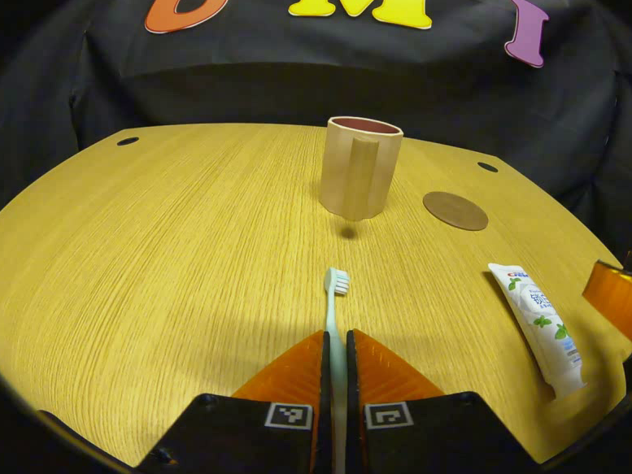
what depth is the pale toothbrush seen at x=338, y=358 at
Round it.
Approximately 12 cm.

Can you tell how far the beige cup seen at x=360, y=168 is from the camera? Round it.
Approximately 18 cm.

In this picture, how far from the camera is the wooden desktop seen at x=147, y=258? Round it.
Approximately 17 cm.

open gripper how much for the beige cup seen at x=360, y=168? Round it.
Approximately 7 cm.

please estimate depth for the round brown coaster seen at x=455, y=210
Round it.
Approximately 30 cm.

